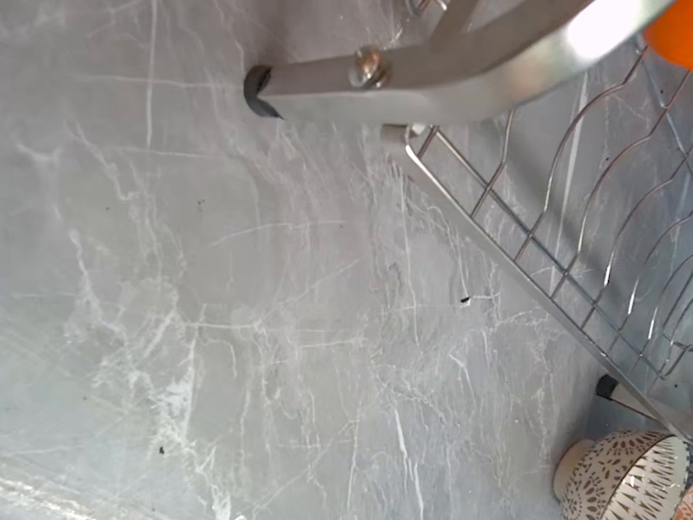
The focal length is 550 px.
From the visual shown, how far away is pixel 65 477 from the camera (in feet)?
0.692

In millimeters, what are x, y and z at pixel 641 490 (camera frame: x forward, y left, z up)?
(372, -220, -161)

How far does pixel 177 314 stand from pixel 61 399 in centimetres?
4.7

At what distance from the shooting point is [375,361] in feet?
0.884

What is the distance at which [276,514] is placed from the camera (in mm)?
262

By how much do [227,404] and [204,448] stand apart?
0.020 m

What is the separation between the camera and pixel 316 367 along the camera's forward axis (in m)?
0.253

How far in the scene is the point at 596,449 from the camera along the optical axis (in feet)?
1.134

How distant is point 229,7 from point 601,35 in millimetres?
138

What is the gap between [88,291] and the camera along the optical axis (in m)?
0.201

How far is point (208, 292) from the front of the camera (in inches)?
8.71

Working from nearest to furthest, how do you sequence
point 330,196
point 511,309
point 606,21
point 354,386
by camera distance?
point 606,21
point 330,196
point 354,386
point 511,309

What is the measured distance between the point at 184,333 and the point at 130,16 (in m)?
0.100

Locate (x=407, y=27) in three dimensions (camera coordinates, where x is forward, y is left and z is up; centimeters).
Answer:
(23.7, -2.6, 8.6)

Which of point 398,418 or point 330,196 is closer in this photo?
point 330,196

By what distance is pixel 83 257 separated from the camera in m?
0.198

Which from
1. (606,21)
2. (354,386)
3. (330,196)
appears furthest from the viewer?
(354,386)

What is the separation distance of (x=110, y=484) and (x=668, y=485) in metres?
0.377

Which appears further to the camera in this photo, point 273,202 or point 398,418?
point 398,418

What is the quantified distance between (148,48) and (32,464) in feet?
0.457

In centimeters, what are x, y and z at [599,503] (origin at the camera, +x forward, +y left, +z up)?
(31.6, -15.9, -14.3)

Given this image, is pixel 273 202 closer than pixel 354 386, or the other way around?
pixel 273 202

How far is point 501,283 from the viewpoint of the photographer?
30.1cm
